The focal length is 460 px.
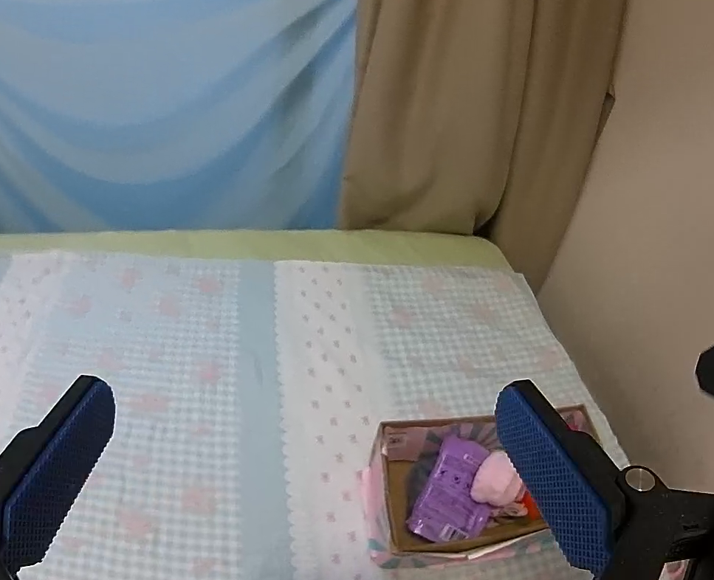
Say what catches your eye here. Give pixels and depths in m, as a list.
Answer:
- blue-and-white checked blanket (159,392): 0.643 m
- blue cloth (130,97): 0.914 m
- purple packet (447,495): 0.516 m
- cardboard box (385,521): 0.471 m
- pale pink roll (495,477): 0.502 m

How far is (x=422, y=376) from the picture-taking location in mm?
743

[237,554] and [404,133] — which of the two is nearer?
[237,554]

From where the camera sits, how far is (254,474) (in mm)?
574

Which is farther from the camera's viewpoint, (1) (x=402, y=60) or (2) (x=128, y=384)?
(1) (x=402, y=60)

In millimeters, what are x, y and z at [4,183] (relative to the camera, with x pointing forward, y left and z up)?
(953, 971, 282)

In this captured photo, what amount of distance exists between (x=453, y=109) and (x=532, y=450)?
0.87m

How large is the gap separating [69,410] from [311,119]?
1.08 meters

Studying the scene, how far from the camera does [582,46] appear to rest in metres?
0.78

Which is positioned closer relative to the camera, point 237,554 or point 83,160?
point 237,554

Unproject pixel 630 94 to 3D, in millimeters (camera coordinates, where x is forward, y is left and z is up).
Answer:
(767, -592, 391)

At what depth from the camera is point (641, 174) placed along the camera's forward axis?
2.555 ft

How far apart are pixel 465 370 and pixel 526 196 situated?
489 mm

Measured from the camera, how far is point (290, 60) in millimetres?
954

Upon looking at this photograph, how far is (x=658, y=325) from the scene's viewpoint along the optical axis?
29.52 inches

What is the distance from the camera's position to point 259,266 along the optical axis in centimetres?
88.8

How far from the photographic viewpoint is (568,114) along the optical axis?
88.0cm

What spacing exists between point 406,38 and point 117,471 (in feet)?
2.90
